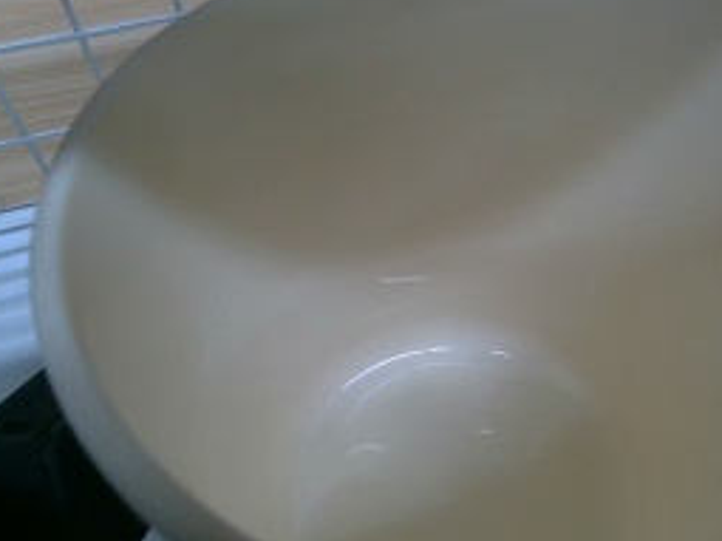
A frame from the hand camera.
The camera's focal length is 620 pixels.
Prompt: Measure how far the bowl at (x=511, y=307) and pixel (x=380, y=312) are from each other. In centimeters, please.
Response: 2.7 cm

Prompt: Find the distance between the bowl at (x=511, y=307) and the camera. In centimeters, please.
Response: 12.4 cm

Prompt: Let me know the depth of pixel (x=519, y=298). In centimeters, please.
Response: 12.3 cm

